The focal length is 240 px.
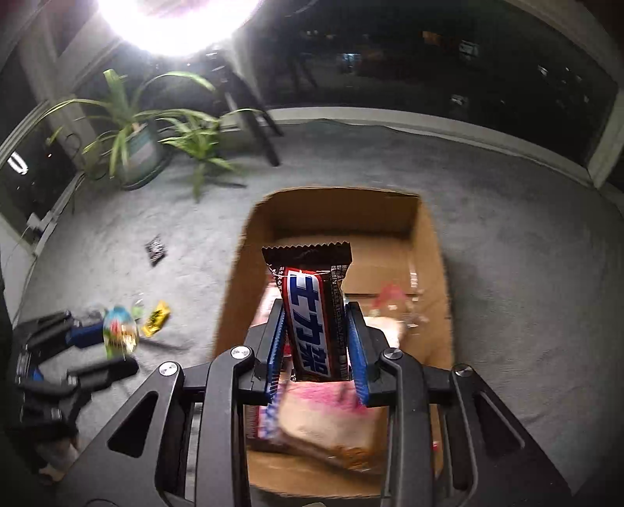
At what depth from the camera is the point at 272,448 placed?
147 mm

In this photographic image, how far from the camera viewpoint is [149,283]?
273mm

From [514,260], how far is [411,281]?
15.6 centimetres

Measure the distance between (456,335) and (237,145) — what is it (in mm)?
457

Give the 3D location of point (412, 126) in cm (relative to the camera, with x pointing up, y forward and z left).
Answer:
(22.5, 38.4, -18.7)

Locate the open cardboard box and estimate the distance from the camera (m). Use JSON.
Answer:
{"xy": [233, 288], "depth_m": 0.193}

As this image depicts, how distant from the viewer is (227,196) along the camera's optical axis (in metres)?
0.34

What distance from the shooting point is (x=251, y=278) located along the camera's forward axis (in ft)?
0.73

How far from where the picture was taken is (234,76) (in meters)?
0.26

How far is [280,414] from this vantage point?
0.15 metres

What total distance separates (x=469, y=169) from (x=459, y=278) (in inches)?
8.12

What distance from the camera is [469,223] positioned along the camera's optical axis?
0.26 metres

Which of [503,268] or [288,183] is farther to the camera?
[288,183]

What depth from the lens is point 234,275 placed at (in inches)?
7.70

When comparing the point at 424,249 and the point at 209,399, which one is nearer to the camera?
the point at 209,399

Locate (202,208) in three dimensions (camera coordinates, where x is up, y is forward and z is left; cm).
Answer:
(5.7, 33.4, 16.6)

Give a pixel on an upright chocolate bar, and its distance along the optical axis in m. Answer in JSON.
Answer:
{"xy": [314, 312], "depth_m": 0.103}

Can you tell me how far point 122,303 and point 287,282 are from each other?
1.029 ft

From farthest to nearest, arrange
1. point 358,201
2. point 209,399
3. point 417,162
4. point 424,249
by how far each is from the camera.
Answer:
point 417,162 > point 358,201 > point 424,249 > point 209,399
